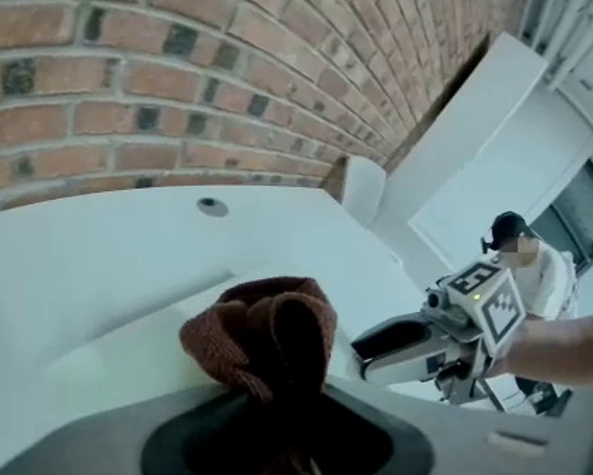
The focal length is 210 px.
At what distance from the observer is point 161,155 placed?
0.320 meters

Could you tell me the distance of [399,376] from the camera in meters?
0.169

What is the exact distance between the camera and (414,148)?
3.394 feet

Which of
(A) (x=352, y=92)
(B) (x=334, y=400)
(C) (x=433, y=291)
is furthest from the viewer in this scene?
(A) (x=352, y=92)

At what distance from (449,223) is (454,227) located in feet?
0.173

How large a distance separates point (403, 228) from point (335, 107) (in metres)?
0.809

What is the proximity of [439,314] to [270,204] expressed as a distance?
1.278ft

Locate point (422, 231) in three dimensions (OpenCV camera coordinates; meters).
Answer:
(0.784, -0.054, 1.252)

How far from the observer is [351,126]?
2.173 ft

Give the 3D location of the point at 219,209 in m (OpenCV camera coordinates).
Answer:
(-0.141, -0.055, 0.381)

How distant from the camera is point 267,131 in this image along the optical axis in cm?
45.5

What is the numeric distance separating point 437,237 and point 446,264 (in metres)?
0.293

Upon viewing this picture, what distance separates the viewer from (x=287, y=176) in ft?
2.082

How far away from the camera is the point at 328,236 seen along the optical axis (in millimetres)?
524

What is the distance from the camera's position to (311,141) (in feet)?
1.926

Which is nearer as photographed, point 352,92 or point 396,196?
point 352,92
